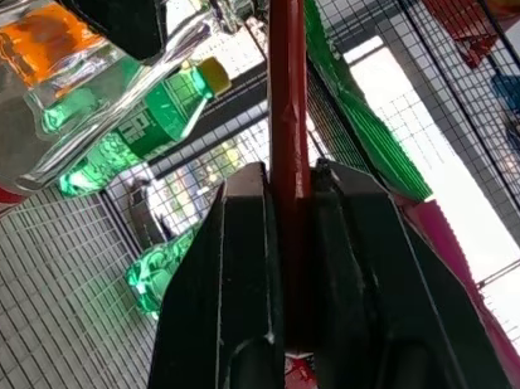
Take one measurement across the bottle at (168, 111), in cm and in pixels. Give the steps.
Real size ≈ 14.8 cm
Edge pixels: (86, 193), (219, 63)
Apparent size = √((219 - 86)² + (193 - 63)²) = 186 px
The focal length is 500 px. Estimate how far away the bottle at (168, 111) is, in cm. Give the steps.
Depth = focal length × real size / apparent size = 500 × 14.8 / 186 = 39.8 cm
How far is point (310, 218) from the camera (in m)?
0.079
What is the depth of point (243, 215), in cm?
7.3
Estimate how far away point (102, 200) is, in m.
0.470
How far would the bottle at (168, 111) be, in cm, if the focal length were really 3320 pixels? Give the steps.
Depth = focal length × real size / apparent size = 3320 × 14.8 / 186 = 264.2 cm
